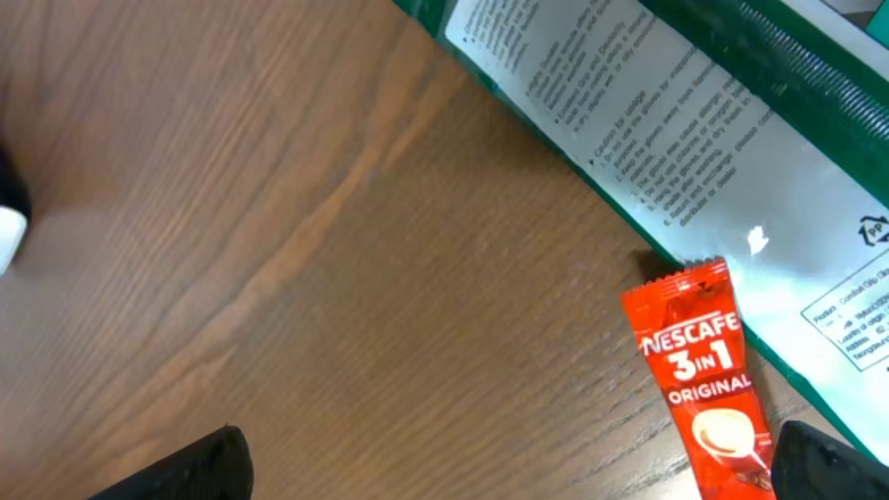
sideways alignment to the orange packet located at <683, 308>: 0.06 m to the right.
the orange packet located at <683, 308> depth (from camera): 0.16 m.
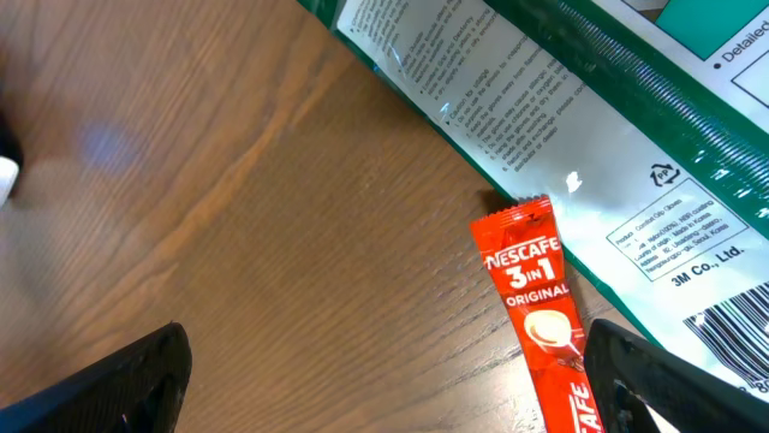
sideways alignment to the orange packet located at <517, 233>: 0.06 m to the right.
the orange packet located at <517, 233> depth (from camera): 0.16 m.
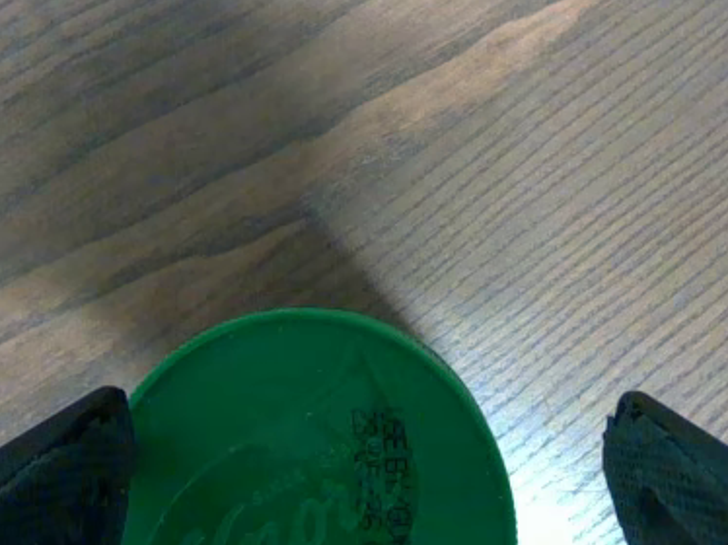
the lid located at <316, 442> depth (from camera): 0.10 m.
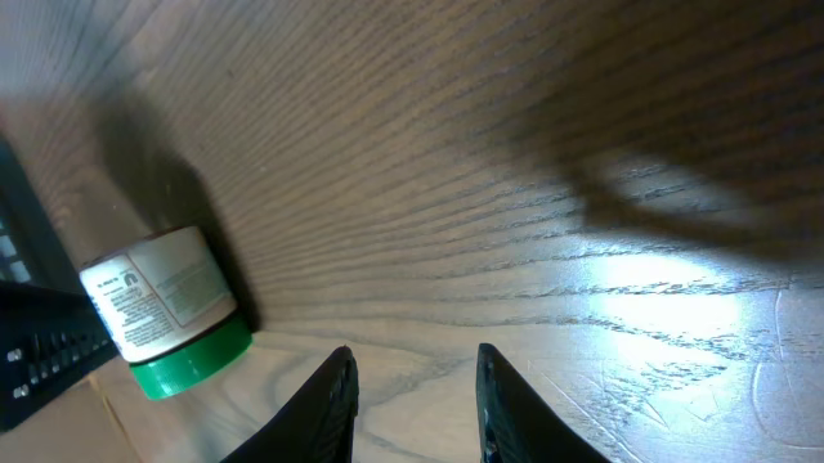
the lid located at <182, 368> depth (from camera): 0.23 m.
